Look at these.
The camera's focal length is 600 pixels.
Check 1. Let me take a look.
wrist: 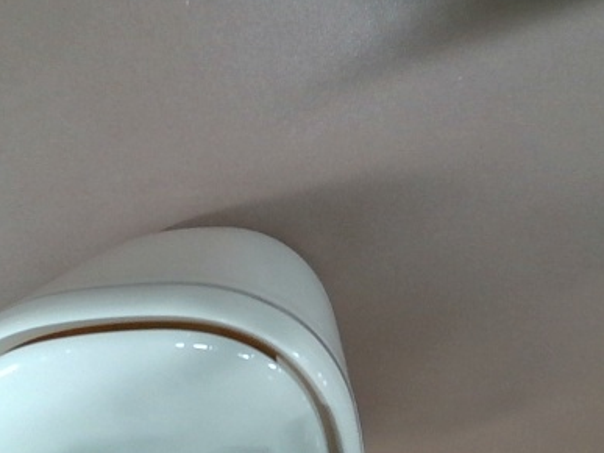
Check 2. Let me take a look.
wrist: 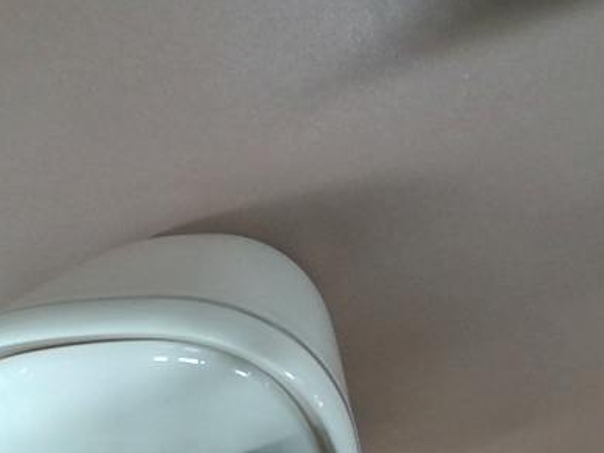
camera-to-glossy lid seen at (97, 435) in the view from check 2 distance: 145 mm.
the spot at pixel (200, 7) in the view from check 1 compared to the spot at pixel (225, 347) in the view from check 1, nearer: The spot at pixel (225, 347) in the view from check 1.
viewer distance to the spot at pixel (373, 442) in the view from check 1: 305 mm.
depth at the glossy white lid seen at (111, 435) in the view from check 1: 164 mm.
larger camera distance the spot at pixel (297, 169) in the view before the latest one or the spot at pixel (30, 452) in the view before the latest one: The spot at pixel (297, 169) in the view before the latest one.
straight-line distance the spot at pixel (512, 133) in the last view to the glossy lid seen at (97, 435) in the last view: 201 mm.
